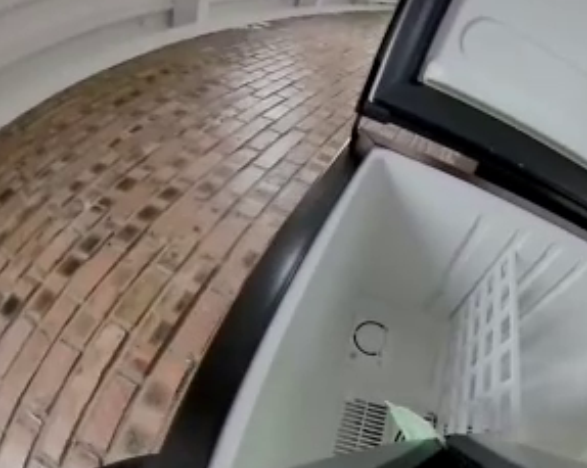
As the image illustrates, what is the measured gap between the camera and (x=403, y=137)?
0.772 feet

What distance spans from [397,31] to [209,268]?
49.8 centimetres

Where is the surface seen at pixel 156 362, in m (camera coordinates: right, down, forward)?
(-0.218, 0.182, 0.474)

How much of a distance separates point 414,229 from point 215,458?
0.821 ft

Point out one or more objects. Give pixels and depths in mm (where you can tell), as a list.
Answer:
- fridge [581,78]: 157 mm
- wall [31,283]

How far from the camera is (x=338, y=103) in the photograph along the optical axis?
1.165m

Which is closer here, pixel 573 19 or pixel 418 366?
pixel 573 19

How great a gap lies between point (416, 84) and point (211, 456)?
0.251 meters

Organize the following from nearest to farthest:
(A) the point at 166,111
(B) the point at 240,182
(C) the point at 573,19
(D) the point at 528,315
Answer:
(C) the point at 573,19
(D) the point at 528,315
(B) the point at 240,182
(A) the point at 166,111

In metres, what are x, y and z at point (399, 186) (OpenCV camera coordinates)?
(0.090, -0.044, 0.265)

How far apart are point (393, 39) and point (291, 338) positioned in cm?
21.2

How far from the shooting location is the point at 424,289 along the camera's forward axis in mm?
332

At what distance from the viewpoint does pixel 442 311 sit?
1.135ft

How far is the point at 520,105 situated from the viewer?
18.4cm

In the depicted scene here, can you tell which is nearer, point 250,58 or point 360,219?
point 360,219

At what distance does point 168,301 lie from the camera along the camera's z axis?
54.9 cm

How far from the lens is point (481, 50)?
0.185 m

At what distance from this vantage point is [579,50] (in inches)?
5.94
